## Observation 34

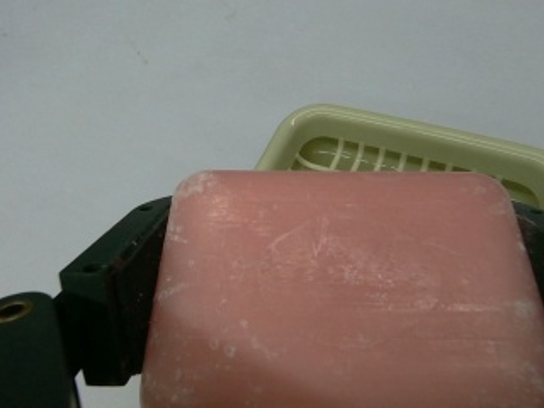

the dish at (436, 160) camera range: 15.5 cm
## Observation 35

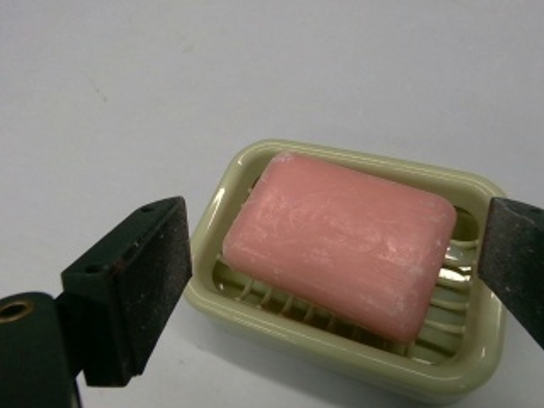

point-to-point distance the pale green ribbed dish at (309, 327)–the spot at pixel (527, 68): 19.3 cm
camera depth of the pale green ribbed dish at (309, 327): 13.3 cm
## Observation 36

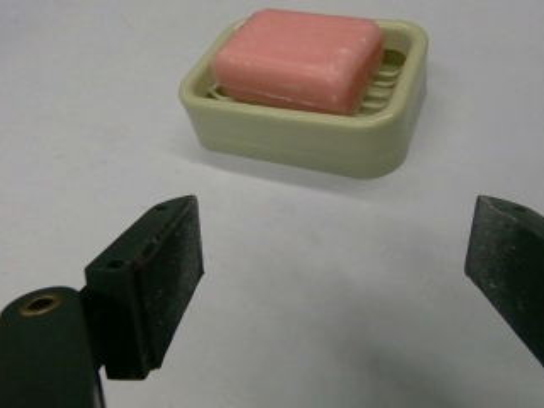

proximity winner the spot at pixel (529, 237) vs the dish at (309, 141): The spot at pixel (529, 237)
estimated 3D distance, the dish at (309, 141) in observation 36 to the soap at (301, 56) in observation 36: 4.0 cm
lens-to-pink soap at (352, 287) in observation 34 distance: 6.4 cm
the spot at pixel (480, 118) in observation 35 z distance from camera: 19.1 cm
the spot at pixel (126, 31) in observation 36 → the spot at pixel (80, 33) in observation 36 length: 4.9 cm
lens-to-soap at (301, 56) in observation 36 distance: 17.4 cm
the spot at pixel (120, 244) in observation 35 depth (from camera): 7.5 cm
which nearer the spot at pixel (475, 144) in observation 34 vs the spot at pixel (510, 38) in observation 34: The spot at pixel (475, 144) in observation 34
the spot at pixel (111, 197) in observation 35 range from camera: 22.5 cm
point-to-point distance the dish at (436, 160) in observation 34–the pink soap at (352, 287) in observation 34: 11.3 cm
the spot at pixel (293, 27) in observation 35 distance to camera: 26.3 cm
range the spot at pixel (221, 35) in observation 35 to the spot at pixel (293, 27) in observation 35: 5.4 cm
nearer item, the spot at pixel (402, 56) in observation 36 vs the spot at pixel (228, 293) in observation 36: The spot at pixel (228, 293) in observation 36
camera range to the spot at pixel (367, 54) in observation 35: 23.3 cm
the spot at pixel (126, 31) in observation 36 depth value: 33.0 cm
